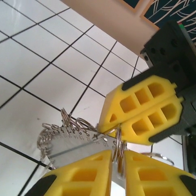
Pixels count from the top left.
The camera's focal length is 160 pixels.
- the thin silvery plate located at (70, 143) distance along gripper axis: 3.1 cm
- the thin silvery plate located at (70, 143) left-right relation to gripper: Left
